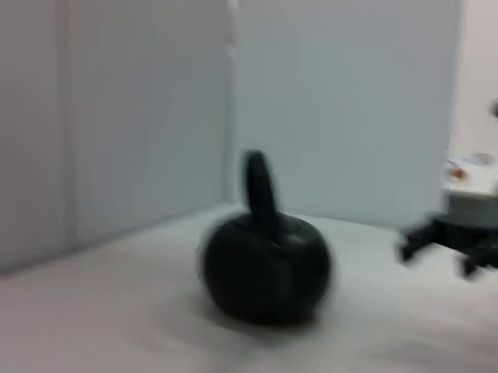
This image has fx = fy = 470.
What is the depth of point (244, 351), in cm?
39.6
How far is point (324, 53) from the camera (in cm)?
83.6
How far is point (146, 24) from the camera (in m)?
0.685
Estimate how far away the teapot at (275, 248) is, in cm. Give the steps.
Physical size ≈ 11.2 cm
Edge pixels: (222, 223), (330, 274)
Size in the image = √((330 - 222)² + (274 - 223)²) = 119 px
Depth = focal length · physical size / size in the image = 470 · 11.2 / 119 = 44.2 cm
